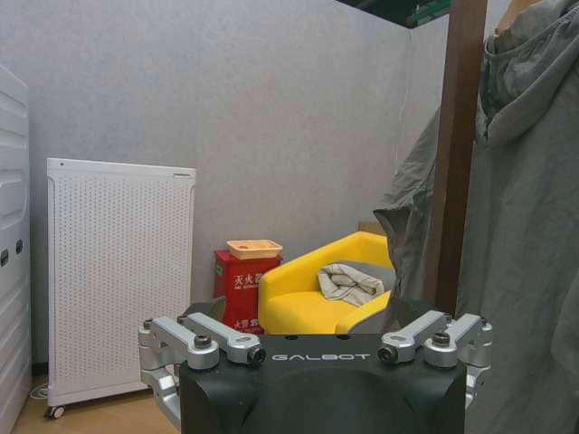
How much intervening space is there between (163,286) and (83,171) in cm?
54.7

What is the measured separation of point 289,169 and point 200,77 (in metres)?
0.663

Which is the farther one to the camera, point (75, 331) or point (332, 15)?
point (332, 15)

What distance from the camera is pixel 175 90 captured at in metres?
1.681

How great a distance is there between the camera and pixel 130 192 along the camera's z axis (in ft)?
4.579

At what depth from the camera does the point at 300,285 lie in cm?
181.9

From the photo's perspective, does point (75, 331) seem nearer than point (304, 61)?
Yes

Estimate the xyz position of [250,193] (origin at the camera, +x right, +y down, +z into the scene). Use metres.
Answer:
(-0.223, -0.149, 1.940)

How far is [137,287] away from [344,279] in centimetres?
92.7

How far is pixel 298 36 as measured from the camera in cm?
194.4

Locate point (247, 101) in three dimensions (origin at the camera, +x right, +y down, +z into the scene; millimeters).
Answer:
(-229, -624, 1863)

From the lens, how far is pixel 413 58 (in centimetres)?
230.6

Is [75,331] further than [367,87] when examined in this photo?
No

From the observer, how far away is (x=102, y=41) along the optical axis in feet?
4.960

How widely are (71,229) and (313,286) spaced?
1.114 metres

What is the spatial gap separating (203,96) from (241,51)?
309mm

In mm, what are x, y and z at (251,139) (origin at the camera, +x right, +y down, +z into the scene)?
(-214, -434, 1902)

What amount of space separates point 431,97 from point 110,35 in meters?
1.774

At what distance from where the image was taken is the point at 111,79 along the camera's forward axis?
5.088ft

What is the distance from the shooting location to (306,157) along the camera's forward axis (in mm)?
2082

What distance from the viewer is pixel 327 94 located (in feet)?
6.848
